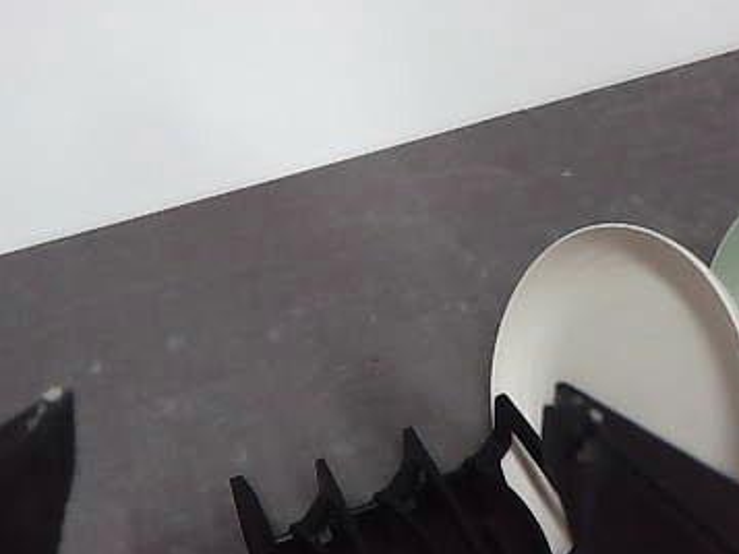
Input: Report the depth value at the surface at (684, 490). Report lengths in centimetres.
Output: 10.1 centimetres
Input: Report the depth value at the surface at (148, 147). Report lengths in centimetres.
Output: 86.4 centimetres
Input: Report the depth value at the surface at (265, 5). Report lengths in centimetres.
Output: 82.0 centimetres
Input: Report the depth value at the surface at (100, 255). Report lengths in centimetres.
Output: 85.3 centimetres
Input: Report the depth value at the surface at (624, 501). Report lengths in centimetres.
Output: 10.9 centimetres
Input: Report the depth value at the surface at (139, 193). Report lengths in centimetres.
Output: 88.8 centimetres
